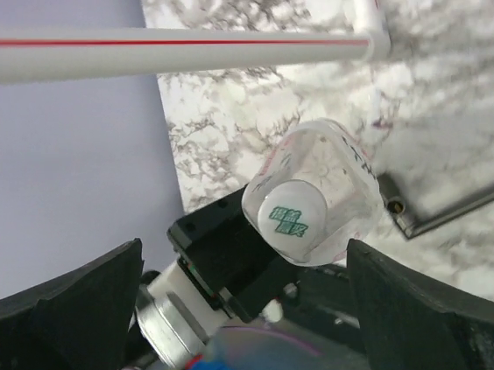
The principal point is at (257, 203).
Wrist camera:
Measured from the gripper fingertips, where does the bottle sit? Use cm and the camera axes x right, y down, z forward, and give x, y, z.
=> (3.0, -2.2, 0.6)
